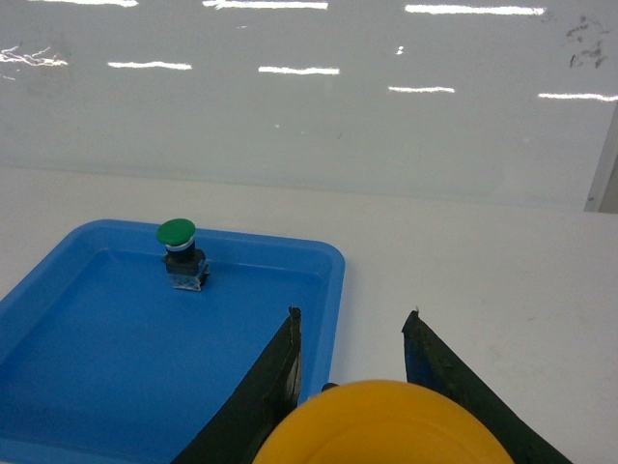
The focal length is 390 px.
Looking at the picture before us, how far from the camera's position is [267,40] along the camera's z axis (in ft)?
1.691

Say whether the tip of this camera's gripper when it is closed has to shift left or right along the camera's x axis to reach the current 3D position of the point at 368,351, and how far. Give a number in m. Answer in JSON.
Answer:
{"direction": "right", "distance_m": 0.040}

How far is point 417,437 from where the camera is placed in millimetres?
62

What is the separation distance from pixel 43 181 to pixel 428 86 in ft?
1.936

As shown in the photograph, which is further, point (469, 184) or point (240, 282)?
point (469, 184)

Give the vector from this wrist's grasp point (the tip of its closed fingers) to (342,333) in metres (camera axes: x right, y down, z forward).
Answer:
(0.017, 0.066, 0.276)

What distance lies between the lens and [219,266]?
0.445 metres

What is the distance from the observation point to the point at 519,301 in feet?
1.352

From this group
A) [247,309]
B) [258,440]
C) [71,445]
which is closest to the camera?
[258,440]

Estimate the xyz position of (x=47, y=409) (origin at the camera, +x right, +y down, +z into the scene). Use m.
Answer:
(-0.221, 0.137, 0.322)

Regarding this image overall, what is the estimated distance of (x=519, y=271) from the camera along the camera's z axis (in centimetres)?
44.7

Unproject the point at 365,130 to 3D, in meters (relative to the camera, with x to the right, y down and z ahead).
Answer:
(0.071, -0.158, 0.548)

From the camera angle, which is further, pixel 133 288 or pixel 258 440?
pixel 133 288

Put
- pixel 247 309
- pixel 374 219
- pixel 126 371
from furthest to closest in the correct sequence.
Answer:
pixel 374 219, pixel 247 309, pixel 126 371

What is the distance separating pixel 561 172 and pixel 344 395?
593mm

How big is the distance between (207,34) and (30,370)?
448mm

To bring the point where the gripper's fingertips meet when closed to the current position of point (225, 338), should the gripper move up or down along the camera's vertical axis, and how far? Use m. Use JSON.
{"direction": "down", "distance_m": 0.069}

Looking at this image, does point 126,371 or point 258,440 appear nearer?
point 258,440

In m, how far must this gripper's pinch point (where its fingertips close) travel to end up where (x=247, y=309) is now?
0.310

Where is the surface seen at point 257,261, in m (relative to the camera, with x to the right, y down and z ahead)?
(-0.066, 0.021, 0.442)

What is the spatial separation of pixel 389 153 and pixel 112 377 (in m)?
0.435

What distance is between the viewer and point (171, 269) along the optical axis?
1.310 ft

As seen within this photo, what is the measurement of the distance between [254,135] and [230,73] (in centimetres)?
9.0

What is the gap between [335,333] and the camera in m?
0.344

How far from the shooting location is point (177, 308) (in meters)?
0.400

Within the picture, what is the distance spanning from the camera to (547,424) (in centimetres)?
31.4

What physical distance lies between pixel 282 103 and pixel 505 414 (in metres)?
0.538
